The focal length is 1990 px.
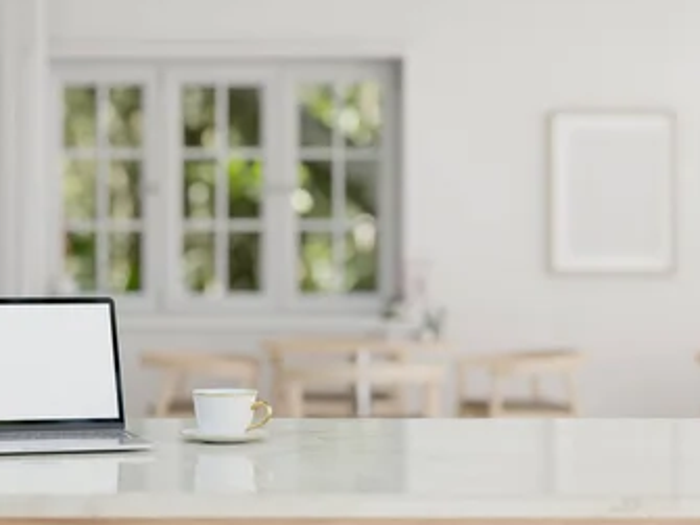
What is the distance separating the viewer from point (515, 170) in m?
9.84

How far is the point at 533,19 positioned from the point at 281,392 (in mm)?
2763

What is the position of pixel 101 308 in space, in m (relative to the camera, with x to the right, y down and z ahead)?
(-0.44, 0.08, 3.53)

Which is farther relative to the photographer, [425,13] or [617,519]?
[425,13]

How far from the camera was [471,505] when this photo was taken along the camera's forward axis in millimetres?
2743

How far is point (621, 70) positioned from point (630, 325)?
1.26 m

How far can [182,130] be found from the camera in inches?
396

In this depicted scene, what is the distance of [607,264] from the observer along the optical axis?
32.4ft

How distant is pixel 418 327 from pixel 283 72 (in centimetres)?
153

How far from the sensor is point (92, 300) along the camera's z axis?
349cm

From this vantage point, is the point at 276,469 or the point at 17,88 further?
the point at 17,88

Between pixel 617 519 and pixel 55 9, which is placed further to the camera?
pixel 55 9

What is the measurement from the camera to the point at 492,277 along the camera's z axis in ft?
32.3

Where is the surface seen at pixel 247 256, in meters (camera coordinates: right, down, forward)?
(-0.52, -0.03, 10.10)

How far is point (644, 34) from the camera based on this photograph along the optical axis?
984 cm

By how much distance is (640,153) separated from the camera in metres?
9.89

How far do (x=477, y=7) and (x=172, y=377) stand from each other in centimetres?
242

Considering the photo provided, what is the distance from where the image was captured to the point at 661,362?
32.5ft

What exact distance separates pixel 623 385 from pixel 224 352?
1.98m

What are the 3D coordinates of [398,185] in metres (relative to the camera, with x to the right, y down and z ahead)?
(0.24, -0.39, 10.03)

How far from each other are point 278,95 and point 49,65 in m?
1.16
